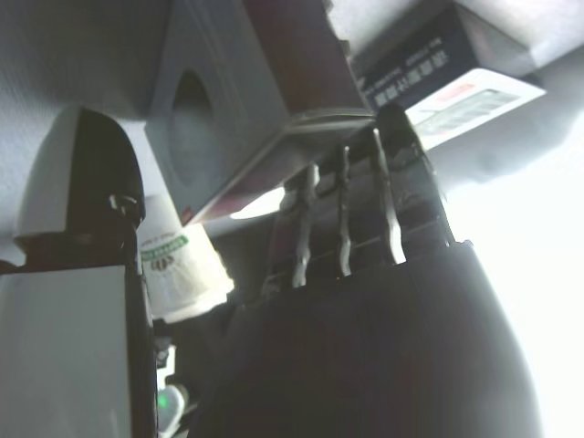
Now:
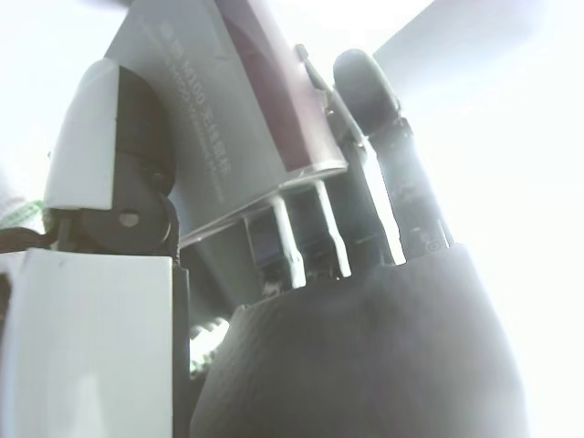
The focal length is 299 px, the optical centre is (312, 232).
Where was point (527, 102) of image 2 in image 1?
[547, 189]
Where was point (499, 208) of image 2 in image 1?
[518, 271]
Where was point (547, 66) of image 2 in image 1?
[565, 164]
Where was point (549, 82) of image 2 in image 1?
[566, 177]
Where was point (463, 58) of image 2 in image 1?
[497, 149]
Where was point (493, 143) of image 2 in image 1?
[516, 217]
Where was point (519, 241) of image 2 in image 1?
[534, 301]
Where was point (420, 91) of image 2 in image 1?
[458, 168]
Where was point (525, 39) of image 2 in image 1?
[549, 143]
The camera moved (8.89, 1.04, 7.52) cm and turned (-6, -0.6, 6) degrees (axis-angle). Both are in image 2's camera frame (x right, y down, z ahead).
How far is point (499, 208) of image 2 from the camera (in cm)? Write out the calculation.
Match in image 1: (518, 271)
Lens distortion: small
Without the rotation = (518, 271) rotated by (6, 0.6, -6) degrees = (523, 218)
Shift in x = 523 − 499 = 24 px
Pixels from centre = 523 − 312 = 211 px
Depth = (focal length × move right − pixels from centre × move ahead) / shift = (299 × 8.89 − 211 × 7.52) / 24 = (2658.11 − 1586.72) / 24 = 1071.39 / 24 = 44.6 cm
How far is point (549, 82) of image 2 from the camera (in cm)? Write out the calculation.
Match in image 1: (566, 177)
Lens distortion: small
Without the rotation = (566, 177) rotated by (6, 0.6, -6) degrees = (570, 115)
Shift in y = 115 − 82 = 33 px
Pixels from centre = 115 − 232 = -117 px
Depth = (focal length × move down − pixels from centre × move ahead) / shift = (299 × 1.04 − (-117) × 7.52) / 33 = (310.96 − (-879.84)) / 33 = 1190.8 / 33 = 36.1 cm
